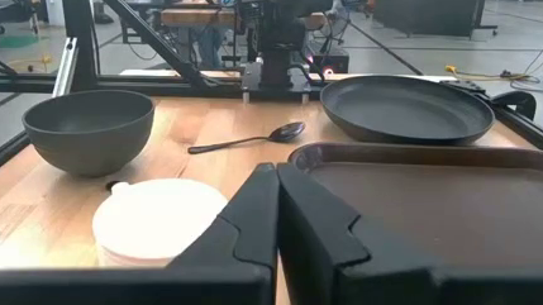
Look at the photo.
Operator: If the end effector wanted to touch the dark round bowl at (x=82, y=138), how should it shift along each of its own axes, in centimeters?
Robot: 17.4 cm to the left, 11.2 cm down and 29.0 cm forward
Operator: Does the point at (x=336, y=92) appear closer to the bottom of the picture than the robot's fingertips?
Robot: no
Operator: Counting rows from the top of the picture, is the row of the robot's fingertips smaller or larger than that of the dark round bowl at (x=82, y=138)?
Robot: larger
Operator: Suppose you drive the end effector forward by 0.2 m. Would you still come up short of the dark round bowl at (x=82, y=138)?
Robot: yes
